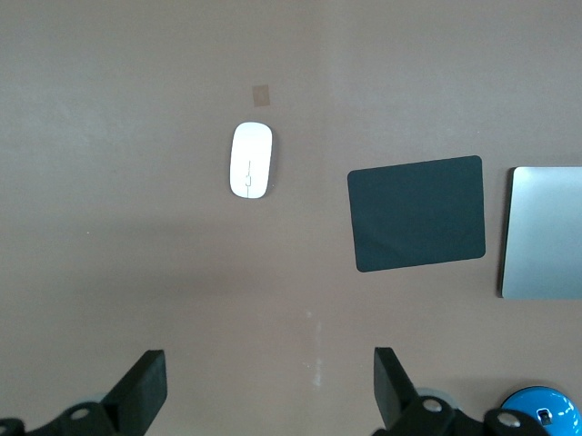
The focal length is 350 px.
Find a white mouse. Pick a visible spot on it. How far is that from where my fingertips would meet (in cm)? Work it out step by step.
Where the fingertips would meet: pixel (271, 355), depth ≈ 16.4 cm
White mouse: pixel (253, 136), depth ≈ 51.9 cm
Ahead = object depth - fingertip depth = 51.9 - 16.4 = 35.5 cm
Right of the fingertips ≈ -4.9 cm
Down from the fingertips ≈ -18.8 cm
Straight-line distance = √(ahead² + right² + down²) = √(35.5² + (-4.9)² + (-18.8)²) = 40.5 cm
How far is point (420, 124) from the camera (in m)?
0.53
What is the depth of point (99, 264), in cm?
56.6
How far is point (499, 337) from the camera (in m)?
0.58
